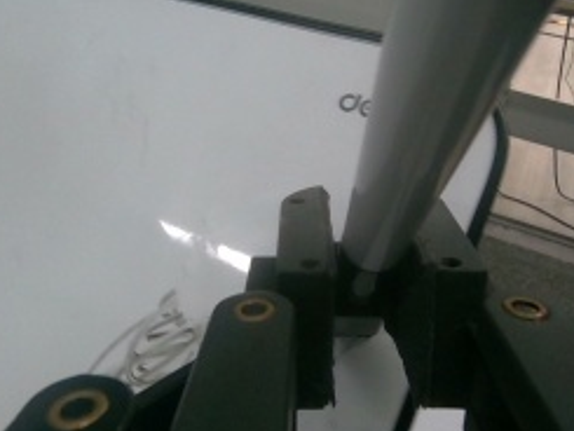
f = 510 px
<question>Which is more close to camera, the point at column 451, row 71 or point column 565, row 76?</question>
<answer>point at column 451, row 71</answer>
<question>Measure the point at column 451, row 71 to point column 305, row 202, straight line. In cm, please. A rough figure will do.</question>
<answer>6</answer>
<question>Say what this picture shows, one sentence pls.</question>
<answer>It's a wrist-camera view of a dark gripper with a pale cylinder between its jaws, over a shiny white surface with a coiled white cable on it.</answer>
<question>What's the distance from my viewpoint to point column 202, row 268 in cm? A rough figure will do.</question>
<answer>13</answer>
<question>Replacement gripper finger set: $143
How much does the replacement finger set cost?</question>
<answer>It costs $143.</answer>
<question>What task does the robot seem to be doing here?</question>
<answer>It seems to be gripping or handling a grey-white cylindrical object over a white surface.</answer>
<question>Report the depth value at point column 127, row 48. In cm, please. A rough figure will do.</question>
<answer>17</answer>
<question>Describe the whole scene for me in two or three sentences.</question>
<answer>A dark gripper with brass-coloured rings at its joints is around a smooth grey-white cylindrical object, above a glossy white board-like surface with a dark edge. A bundle of thin white cable lies on the surface at the lower left, and part of some dark lettering shows beside the cylinder. Beyond the edge on the right there's a grey strip and a tan floor with dark cables.</answer>
